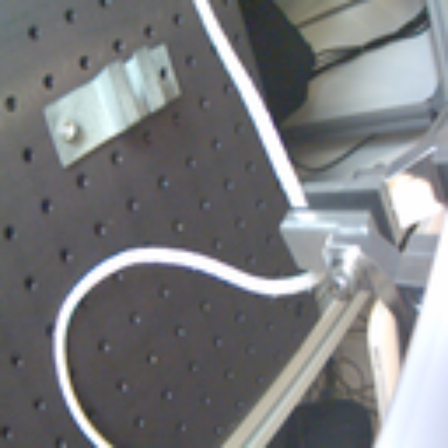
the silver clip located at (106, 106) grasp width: 3 centimeters
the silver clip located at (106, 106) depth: 22 centimeters
